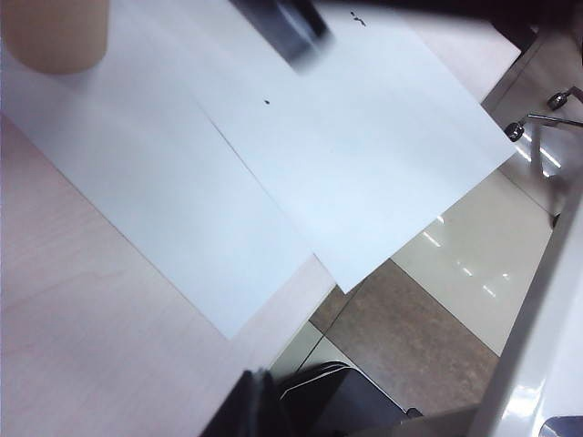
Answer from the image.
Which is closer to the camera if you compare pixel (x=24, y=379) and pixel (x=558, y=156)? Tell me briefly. Pixel (x=24, y=379), it seems.
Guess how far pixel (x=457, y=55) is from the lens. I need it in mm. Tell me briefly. 366mm, roughly.
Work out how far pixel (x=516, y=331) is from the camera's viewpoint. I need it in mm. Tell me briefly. Around 289mm.
